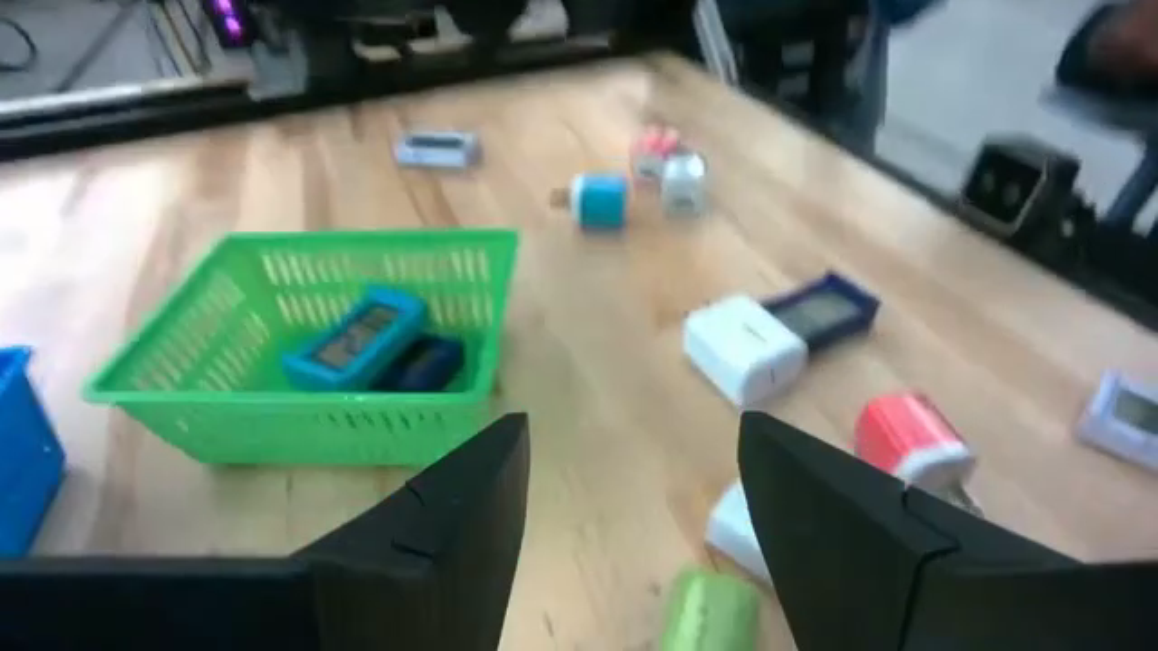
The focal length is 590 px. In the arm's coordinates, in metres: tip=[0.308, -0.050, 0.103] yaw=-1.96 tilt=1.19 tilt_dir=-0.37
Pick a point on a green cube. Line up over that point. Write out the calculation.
Green cube: at (710, 612)
Where the gripper would land: below the image
Gap right in the image ~ 0.023 m
Gap up in the image ~ 0.005 m
Image right, in the arm's axes = (cos(yaw), sin(yaw)) = (cos(-1.96), sin(-1.96)) = (-0.379, -0.925)
Image up, in the arm's axes = (-sin(yaw), cos(yaw)) = (0.925, -0.379)
Move = gap right * image right + gap up * image up = 0.023 * (-0.379, -0.925) + 0.005 * (0.925, -0.379) = (-0.004, -0.023) m
New position = tip + move = (0.308, -0.050) + (-0.004, -0.023) = (0.304, -0.073) m
Distance to move = sqrt((-0.004)**2 + (-0.023)**2) = 0.023 m
Lined up before moving (within 0.02 m)? 0.023 >= 0.02, so no
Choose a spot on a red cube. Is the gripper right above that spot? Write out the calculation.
Red cube: at (909, 434)
Where the gripper would land: below the image
Gap right in the image ~ 0.107 m
Gap up in the image ~ 0.069 m
Image right, in the arm's axes = (cos(yaw), sin(yaw)) = (cos(-1.96), sin(-1.96)) = (-0.379, -0.925)
Image up, in the arm's axes = (-sin(yaw), cos(yaw)) = (0.925, -0.379)
Move = gap right * image right + gap up * image up = 0.107 * (-0.379, -0.925) + 0.069 * (0.925, -0.379) = (0.023, -0.125) m
New position = tip + move = (0.308, -0.050) + (0.023, -0.125) = (0.331, -0.175) m
Distance to move = sqrt(0.023**2 + (-0.125)**2) = 0.127 m
Lined up (within 0.02 m)? 0.127 >= 0.02, so no
